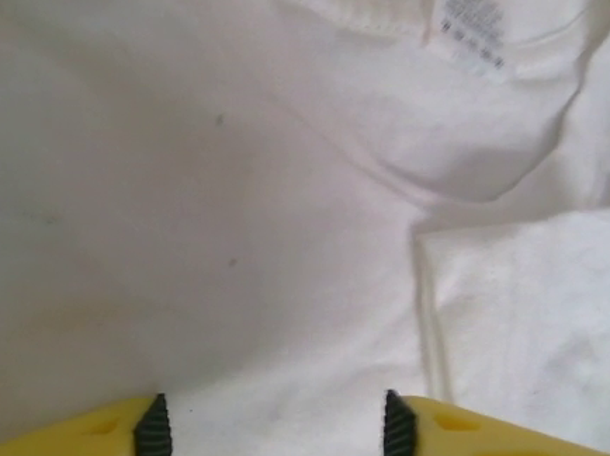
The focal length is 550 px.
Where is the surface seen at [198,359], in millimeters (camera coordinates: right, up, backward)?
(-21, -25, -106)

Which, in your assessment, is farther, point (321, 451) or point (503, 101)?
point (503, 101)

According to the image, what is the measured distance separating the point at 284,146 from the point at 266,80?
1.5 cm

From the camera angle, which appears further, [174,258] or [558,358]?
[558,358]

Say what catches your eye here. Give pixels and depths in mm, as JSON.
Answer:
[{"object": "neck label", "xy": [470, 16], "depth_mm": 160}]

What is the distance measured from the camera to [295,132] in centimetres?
12.1

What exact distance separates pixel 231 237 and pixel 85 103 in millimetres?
38

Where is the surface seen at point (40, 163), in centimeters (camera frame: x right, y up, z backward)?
(-4.4, 1.1, -8.9)

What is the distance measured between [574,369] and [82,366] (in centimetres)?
15.9

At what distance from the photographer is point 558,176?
18.5 cm

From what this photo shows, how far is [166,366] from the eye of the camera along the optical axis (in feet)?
0.334

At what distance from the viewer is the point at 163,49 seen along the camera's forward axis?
4.06 inches

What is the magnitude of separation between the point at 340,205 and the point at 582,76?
0.395ft

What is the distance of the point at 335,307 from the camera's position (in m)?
0.127

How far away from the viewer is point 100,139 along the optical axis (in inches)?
3.76

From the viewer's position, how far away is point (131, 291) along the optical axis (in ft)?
0.322

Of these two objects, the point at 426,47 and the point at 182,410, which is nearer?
the point at 182,410

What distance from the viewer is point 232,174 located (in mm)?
112
